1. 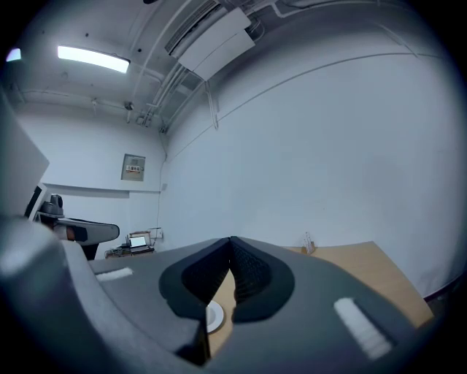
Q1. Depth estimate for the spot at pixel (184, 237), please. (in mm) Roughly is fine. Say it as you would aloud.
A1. One thousand four hundred fifty millimetres.

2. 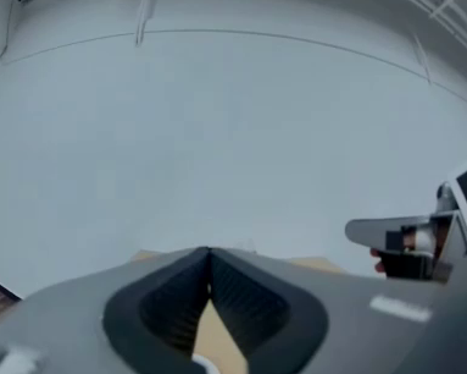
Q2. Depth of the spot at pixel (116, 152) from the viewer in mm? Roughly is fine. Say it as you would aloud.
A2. Eight hundred six millimetres.

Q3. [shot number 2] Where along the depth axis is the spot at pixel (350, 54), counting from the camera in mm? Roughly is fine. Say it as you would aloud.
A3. Nine hundred ninety-nine millimetres.

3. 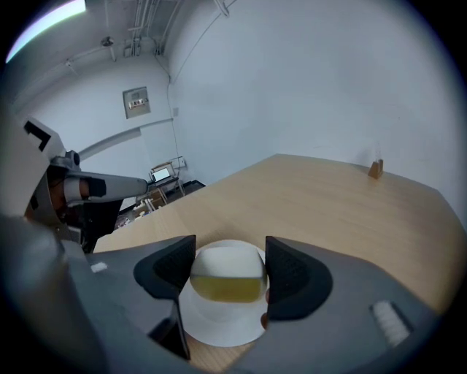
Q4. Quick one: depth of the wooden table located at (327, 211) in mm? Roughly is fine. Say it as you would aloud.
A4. One hundred ninety-one millimetres.

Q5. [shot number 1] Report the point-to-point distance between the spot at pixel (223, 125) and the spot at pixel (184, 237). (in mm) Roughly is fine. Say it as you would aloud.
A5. One thousand five hundred eighty-one millimetres.

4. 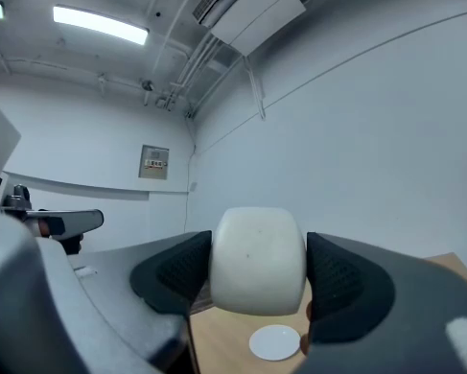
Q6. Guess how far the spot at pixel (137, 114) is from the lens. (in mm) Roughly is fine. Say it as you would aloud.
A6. One thousand nine hundred ninety-four millimetres.

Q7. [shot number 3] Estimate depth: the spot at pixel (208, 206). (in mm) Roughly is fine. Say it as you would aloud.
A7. Two hundred ninety-four millimetres.

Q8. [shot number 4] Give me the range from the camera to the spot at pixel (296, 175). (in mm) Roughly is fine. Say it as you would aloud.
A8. Nine hundred forty-three millimetres.

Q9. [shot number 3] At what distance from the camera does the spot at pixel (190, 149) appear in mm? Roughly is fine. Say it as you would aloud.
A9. One thousand six hundred twenty-seven millimetres.

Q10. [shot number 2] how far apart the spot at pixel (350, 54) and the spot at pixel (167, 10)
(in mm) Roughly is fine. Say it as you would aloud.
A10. One thousand two hundred ninety-six millimetres.

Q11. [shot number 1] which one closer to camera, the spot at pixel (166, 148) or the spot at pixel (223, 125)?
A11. The spot at pixel (223, 125).

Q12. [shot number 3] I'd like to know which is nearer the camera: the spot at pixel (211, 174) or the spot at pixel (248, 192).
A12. The spot at pixel (248, 192).

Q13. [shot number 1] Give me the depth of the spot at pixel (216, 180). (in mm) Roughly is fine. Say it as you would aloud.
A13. One thousand one hundred seven millimetres.

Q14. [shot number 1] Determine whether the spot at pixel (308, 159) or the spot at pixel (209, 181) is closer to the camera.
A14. The spot at pixel (308, 159).

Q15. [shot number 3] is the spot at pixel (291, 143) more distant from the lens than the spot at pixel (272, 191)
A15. Yes.

